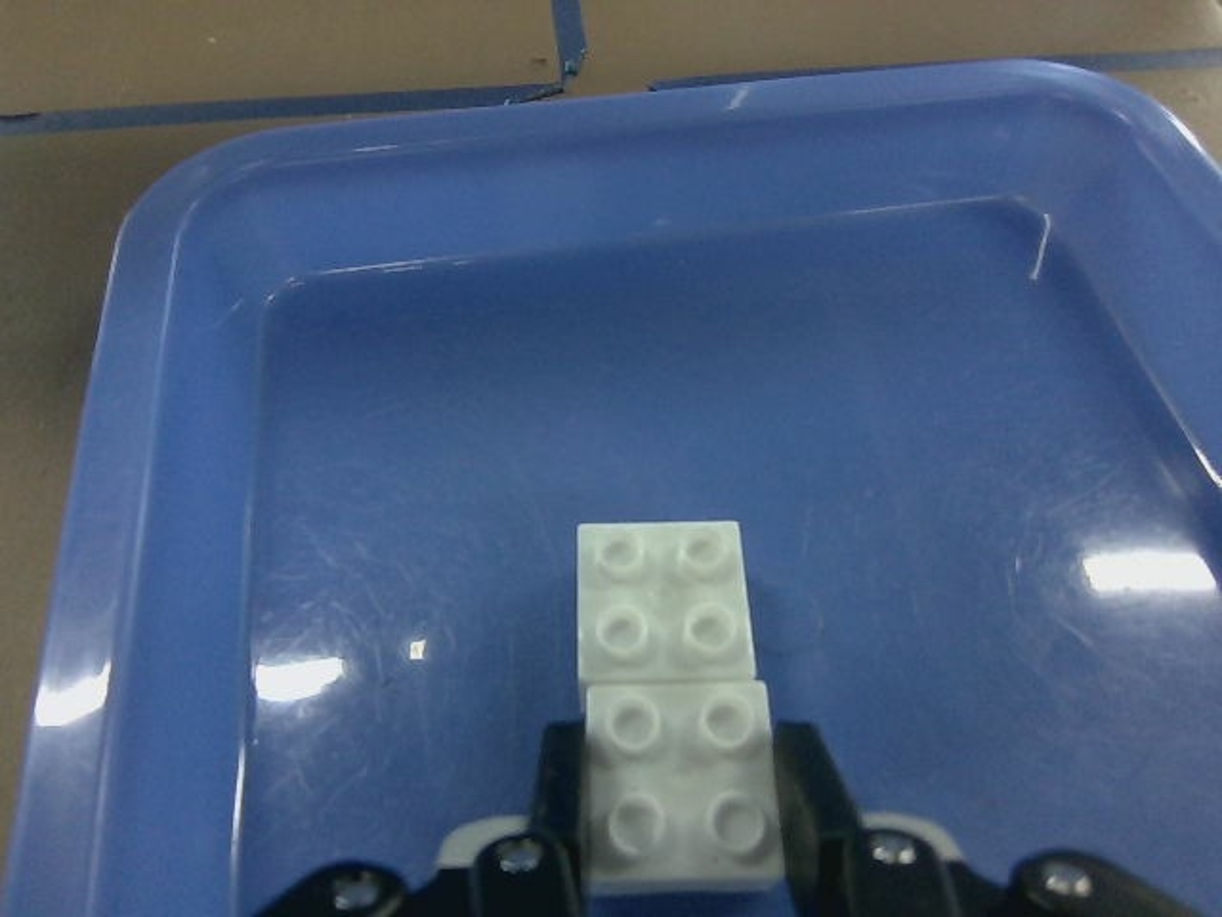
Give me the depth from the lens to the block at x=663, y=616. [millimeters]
167 mm.

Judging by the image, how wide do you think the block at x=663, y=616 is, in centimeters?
3.2 cm.

